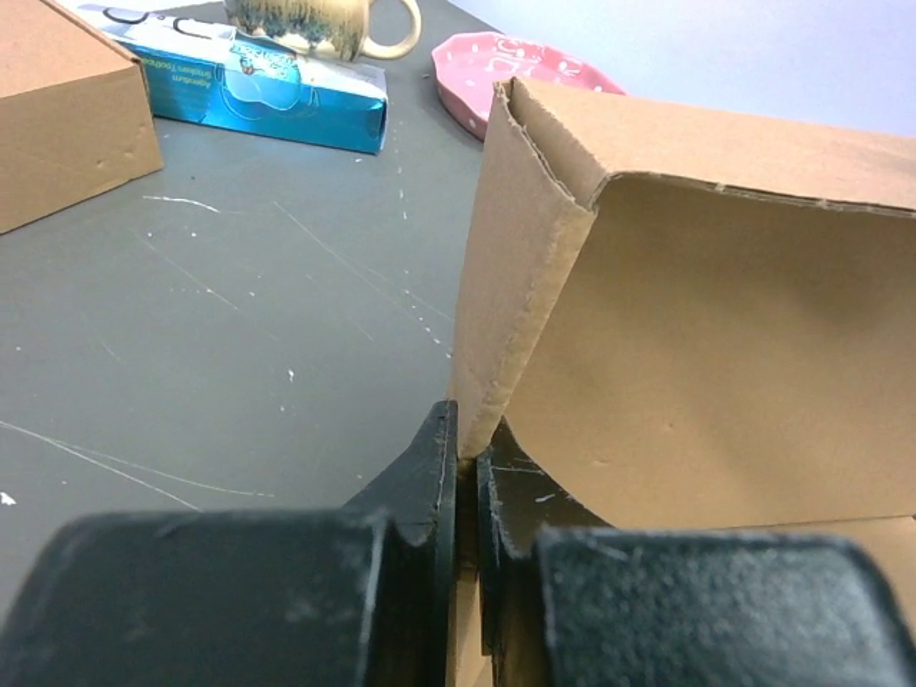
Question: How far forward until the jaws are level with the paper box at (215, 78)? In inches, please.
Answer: 10.6 inches ahead.

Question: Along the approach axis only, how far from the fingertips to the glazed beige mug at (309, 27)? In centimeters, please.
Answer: 32.4 centimeters from the fingertips.

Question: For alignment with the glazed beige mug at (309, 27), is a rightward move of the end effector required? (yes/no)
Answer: no

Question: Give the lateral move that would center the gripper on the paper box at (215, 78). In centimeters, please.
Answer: 16.1 centimeters left.

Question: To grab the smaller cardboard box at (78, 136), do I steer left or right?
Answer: From what I can see, left.

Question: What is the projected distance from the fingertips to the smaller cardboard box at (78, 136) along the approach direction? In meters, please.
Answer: Around 0.173 meters to go.

